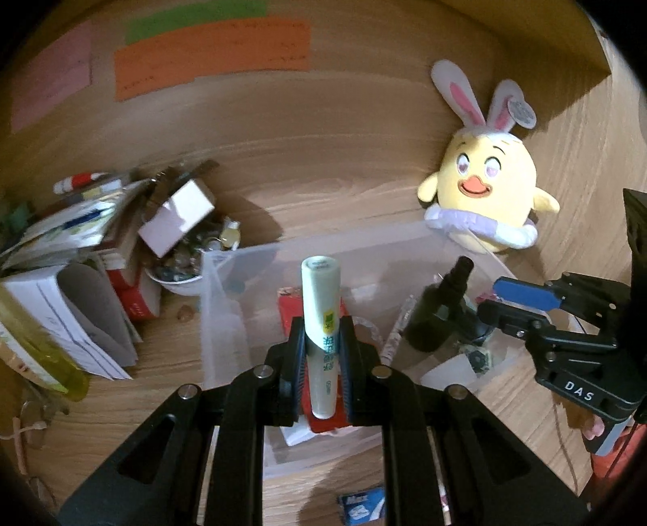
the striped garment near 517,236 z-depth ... not in frame
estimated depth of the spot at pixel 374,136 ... 11.4 inches
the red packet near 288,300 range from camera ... 8.3 inches
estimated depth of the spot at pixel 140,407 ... 5.8 inches
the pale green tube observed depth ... 3.9 inches
